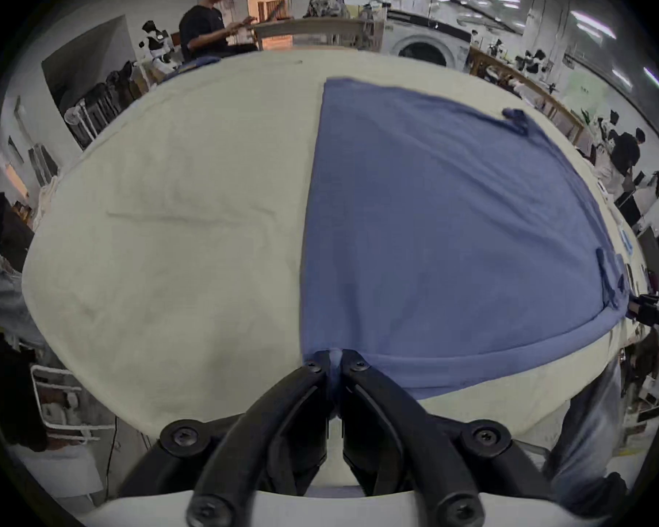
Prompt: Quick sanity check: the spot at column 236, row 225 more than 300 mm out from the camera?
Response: no

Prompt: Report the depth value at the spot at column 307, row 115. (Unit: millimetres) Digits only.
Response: 226

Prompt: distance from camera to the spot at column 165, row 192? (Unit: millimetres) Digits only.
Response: 169

